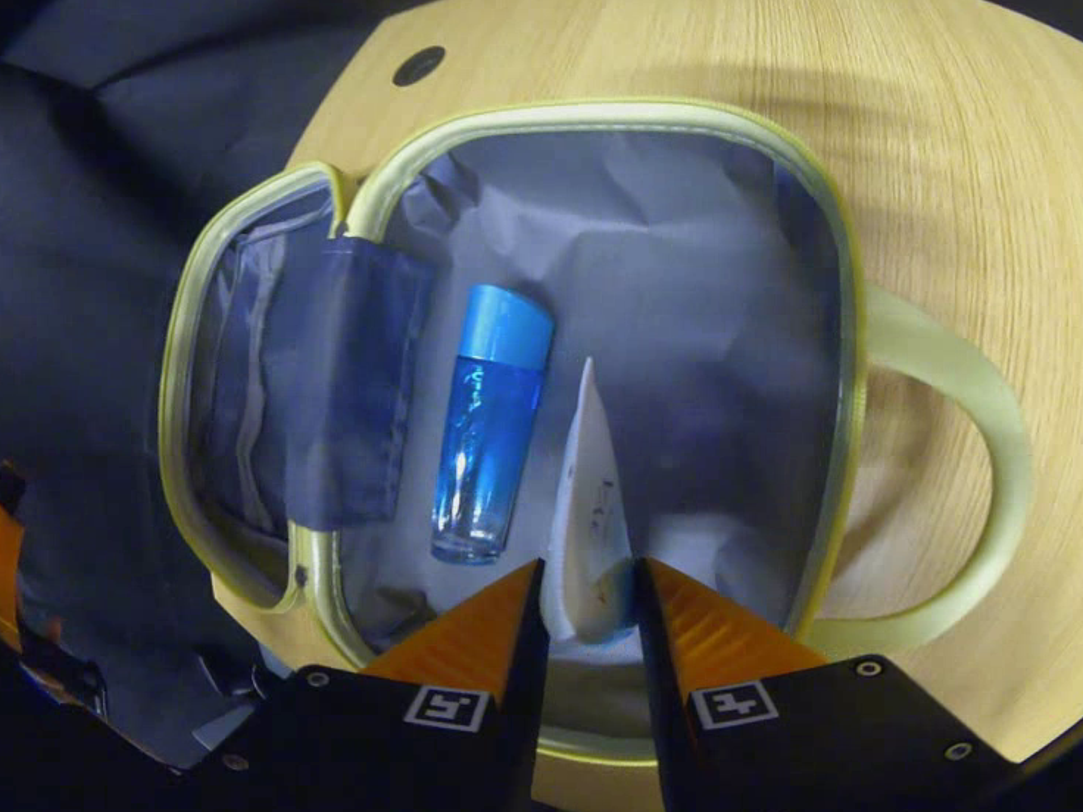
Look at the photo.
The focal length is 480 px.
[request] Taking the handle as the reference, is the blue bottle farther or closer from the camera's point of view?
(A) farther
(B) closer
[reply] A
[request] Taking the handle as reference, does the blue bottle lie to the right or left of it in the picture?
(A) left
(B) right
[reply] A
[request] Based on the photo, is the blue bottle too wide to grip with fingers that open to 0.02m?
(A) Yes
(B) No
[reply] A
